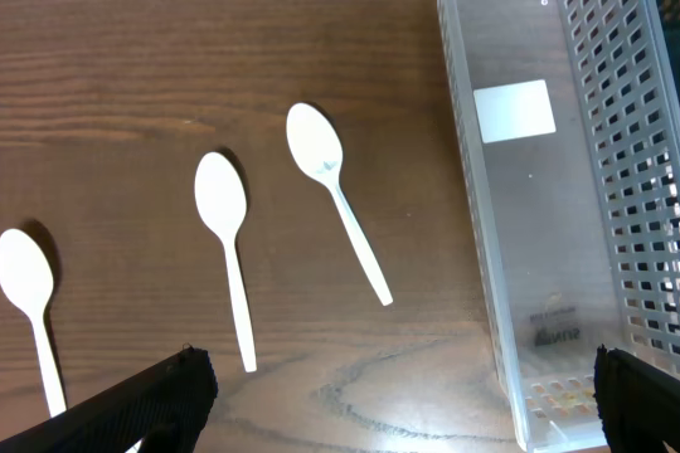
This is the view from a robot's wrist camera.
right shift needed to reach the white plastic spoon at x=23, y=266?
No
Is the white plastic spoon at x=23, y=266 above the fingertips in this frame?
Yes.
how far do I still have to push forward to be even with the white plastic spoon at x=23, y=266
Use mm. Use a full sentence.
Looking down the gripper's axis, the fingertips are behind the white plastic spoon at x=23, y=266 by 191 mm.
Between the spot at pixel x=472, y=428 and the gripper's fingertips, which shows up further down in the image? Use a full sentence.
The spot at pixel x=472, y=428 is further down in the image.
